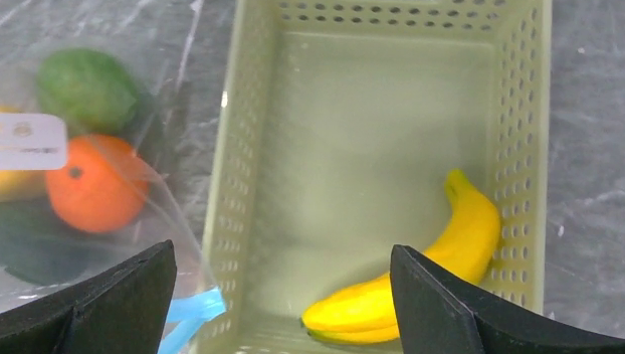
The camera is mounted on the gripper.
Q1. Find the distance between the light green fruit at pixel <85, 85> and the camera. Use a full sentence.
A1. In this image, the depth of the light green fruit at pixel <85, 85> is roughly 0.323 m.

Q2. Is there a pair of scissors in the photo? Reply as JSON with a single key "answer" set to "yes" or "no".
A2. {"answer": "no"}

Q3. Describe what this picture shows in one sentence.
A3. A gripper's dark fingers are above a pale green plastic basket holding a yellow banana, with a clear bag of colourful fruit-like items to the left on a grey marbled surface.

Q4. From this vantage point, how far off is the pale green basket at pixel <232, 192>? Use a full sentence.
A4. The range from the camera to the pale green basket at pixel <232, 192> is 0.310 m.

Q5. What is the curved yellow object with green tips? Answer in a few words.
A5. A banana

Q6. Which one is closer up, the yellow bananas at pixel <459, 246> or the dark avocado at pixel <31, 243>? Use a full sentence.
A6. Measured from the camera, the closer of the yellow bananas at pixel <459, 246> and the dark avocado at pixel <31, 243> is the yellow bananas.

